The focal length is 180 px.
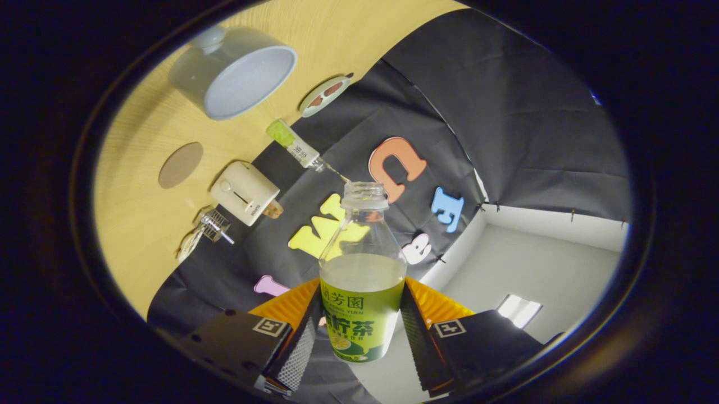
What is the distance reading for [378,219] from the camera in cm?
11.7

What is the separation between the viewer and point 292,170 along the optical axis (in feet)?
2.253

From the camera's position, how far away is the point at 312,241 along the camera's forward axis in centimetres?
80.9

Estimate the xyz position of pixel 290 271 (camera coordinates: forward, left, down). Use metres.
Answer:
(0.802, 0.372, 0.382)

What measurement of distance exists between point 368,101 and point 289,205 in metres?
0.638

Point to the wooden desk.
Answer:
(135, 224)

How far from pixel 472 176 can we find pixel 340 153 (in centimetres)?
98.5

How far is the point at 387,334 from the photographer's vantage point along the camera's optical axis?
0.109 m

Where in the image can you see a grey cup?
[236,73]

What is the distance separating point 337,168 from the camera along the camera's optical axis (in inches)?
29.91

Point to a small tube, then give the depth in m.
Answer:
(295,145), 0.440 m

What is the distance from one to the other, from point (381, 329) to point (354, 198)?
0.112 meters

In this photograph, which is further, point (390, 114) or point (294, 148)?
point (390, 114)

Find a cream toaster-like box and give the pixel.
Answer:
(245, 192)

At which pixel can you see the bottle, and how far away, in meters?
(362,280), 0.100 meters

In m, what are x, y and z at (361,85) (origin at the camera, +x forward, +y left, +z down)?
(0.643, 0.014, -0.625)

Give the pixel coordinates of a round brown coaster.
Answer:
(180, 164)

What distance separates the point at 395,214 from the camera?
38.10 inches

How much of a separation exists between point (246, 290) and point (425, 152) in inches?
51.99

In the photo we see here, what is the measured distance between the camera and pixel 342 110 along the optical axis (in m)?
0.666

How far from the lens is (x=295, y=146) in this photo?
442 millimetres

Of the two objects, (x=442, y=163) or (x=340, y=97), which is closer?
(x=340, y=97)
